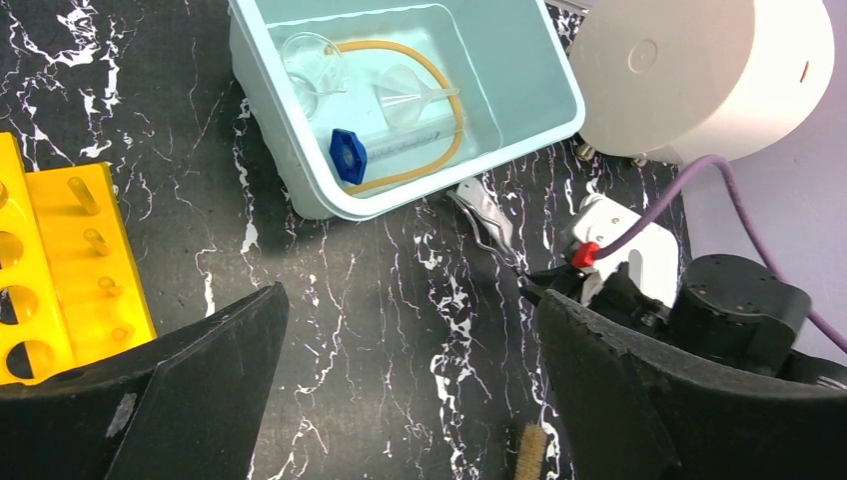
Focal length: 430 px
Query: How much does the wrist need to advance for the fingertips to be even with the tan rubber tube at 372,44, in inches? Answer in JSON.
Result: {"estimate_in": 15.4}
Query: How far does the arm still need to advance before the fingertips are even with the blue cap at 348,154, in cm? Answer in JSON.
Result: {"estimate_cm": 25.3}
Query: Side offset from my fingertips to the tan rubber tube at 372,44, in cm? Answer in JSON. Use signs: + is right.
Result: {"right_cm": -4.6}
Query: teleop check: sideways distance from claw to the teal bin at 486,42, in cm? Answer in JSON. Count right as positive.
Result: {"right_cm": 8.0}
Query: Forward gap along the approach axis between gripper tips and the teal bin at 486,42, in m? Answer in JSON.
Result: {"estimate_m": 0.386}
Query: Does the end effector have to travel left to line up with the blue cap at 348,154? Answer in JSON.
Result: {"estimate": true}
